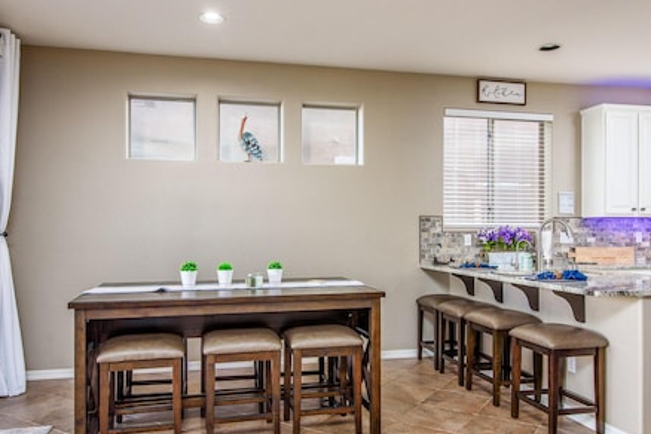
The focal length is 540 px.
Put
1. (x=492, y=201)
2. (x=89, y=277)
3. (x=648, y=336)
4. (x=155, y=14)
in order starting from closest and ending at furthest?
(x=648, y=336)
(x=155, y=14)
(x=89, y=277)
(x=492, y=201)

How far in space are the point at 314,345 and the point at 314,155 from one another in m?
2.41

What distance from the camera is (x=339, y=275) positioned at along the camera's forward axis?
483 centimetres

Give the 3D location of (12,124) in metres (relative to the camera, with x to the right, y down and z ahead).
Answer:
(-2.27, -0.67, 4.08)

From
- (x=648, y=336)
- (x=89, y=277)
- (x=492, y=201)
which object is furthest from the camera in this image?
(x=492, y=201)

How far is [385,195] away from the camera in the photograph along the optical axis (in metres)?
4.99

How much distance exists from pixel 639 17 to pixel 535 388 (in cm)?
262

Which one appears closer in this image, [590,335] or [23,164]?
[590,335]

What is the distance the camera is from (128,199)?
179 inches

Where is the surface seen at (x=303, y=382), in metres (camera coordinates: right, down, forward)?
(-0.17, 1.33, 4.23)

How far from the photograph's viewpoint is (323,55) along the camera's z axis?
4.61 meters

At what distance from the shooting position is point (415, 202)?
505cm

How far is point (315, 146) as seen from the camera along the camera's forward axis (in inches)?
197

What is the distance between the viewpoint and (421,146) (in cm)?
509

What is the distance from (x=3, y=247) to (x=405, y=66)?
3531 millimetres

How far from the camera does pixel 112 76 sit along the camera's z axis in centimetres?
457

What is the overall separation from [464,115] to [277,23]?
212 centimetres

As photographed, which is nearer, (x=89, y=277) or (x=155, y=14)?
(x=155, y=14)

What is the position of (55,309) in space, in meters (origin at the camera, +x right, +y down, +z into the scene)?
(-2.17, 0.75, 4.40)

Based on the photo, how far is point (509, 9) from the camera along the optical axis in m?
3.60

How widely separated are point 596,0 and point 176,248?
3.60 metres

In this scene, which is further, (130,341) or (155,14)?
(155,14)

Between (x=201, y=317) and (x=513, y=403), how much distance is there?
2012 mm
